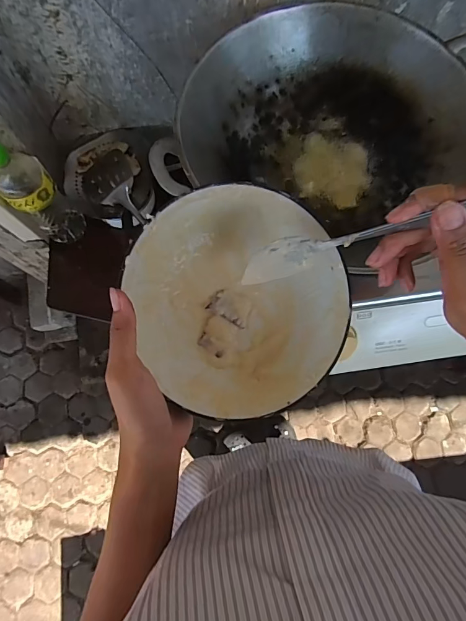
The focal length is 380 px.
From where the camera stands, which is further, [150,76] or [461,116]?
[150,76]

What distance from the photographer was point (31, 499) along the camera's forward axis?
4.219 feet

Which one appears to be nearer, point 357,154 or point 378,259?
point 378,259

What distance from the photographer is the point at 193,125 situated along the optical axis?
46.3 cm

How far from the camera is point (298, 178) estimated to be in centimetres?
52.1

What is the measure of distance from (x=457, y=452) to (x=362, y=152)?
1231 mm

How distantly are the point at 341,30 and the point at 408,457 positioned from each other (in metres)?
1.280

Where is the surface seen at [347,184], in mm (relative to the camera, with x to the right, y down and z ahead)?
(157, -173, 513)

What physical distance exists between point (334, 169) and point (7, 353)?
4.405 feet

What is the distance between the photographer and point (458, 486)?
1.271 meters

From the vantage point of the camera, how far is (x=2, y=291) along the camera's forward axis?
1.350m

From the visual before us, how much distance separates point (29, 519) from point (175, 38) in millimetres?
1427

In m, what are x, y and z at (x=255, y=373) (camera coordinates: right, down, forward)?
(0.019, 0.053, 0.320)

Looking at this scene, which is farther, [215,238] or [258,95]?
[258,95]

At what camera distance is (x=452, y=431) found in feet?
4.322

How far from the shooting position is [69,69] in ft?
1.892

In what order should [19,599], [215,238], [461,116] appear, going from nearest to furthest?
1. [215,238]
2. [461,116]
3. [19,599]

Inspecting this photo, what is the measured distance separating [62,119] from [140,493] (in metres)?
0.661

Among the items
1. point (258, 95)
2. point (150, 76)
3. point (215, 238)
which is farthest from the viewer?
point (150, 76)

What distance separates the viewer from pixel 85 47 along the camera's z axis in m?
0.545

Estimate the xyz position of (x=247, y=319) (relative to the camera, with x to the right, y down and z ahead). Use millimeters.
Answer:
(12, 8, 320)

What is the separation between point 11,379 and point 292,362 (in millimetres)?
1369

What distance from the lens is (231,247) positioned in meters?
0.318
